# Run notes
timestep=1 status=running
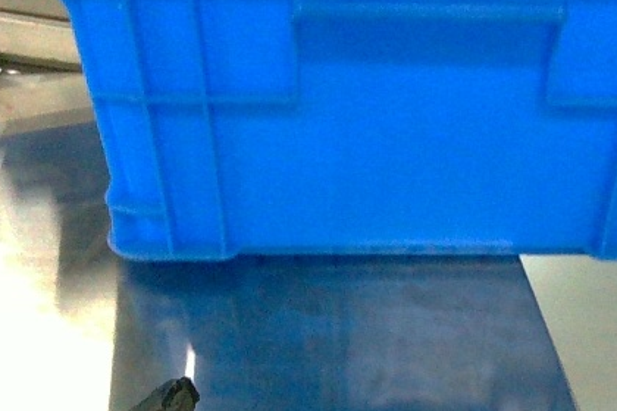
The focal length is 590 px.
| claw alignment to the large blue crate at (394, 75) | left: 0.2 cm; up: 1.2 cm |
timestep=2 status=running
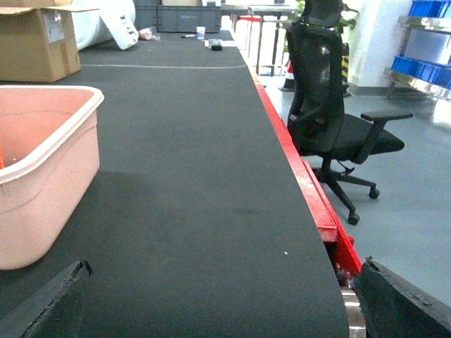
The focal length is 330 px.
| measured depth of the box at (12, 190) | 32.7 cm |
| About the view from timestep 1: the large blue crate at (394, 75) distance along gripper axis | 19.1 cm |
